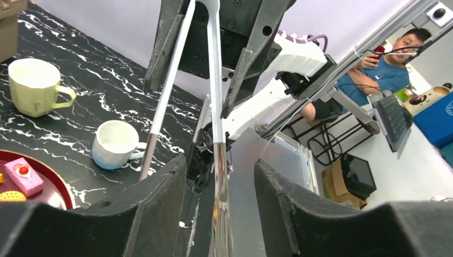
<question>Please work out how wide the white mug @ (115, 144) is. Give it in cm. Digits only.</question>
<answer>11.1</answer>
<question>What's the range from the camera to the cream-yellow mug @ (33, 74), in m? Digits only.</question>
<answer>0.463</answer>
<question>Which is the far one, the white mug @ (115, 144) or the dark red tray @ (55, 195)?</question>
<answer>white mug</answer>
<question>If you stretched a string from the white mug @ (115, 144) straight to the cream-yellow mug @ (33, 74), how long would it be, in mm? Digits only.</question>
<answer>211</answer>
